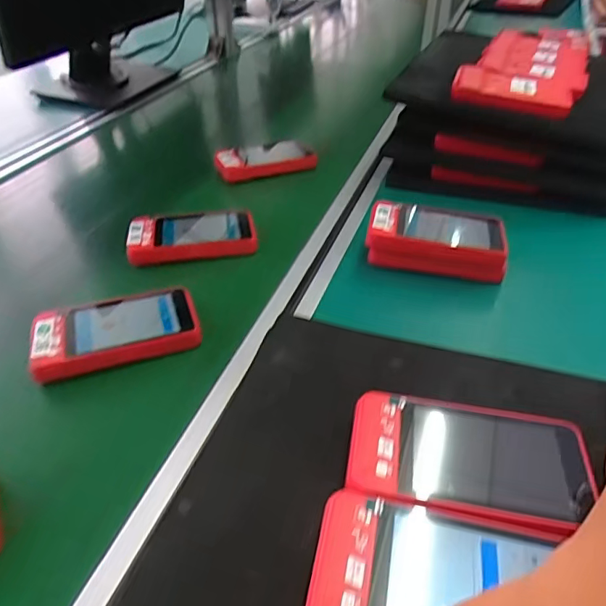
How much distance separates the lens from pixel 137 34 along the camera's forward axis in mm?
1080

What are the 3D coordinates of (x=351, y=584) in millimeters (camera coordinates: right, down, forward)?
(20, 116, 205)

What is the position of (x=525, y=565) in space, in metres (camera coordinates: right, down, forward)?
(0.096, 0.113, 0.215)

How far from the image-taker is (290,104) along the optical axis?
1532 mm

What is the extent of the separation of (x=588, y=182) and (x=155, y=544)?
51.8cm

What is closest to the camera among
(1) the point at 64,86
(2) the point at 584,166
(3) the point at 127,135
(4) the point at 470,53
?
(2) the point at 584,166

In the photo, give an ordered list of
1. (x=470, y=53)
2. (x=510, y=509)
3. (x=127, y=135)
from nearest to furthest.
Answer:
(x=510, y=509) → (x=470, y=53) → (x=127, y=135)

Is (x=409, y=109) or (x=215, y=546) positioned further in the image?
(x=409, y=109)

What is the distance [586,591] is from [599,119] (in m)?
0.504

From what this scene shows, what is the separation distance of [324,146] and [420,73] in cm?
109.3

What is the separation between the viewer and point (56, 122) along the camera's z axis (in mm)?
868

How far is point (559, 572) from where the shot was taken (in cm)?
18.1

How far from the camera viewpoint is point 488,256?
42.7 cm

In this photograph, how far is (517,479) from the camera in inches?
10.06

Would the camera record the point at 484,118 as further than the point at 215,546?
Yes

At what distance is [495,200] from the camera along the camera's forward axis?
569mm

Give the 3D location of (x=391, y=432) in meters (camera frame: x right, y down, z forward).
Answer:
(0.047, 0.068, 0.263)

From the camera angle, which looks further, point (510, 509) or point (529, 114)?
point (529, 114)

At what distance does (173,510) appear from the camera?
25.1cm

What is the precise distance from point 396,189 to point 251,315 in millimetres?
231

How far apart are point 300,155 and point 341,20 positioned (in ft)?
6.053

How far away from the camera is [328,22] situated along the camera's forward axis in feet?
7.147

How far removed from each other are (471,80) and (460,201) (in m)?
0.127
